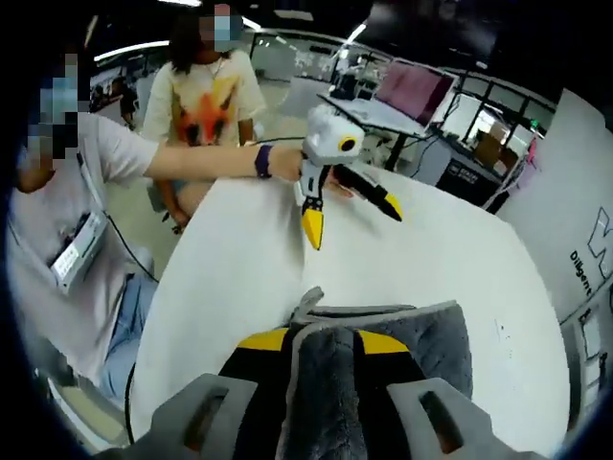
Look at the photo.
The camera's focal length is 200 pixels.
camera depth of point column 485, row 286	33.8 cm
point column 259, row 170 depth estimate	34.9 cm
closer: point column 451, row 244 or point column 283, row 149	point column 283, row 149
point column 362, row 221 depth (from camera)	37.1 cm
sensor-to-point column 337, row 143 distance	25.5 cm
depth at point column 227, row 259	25.3 cm
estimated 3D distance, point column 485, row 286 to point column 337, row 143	43.3 cm
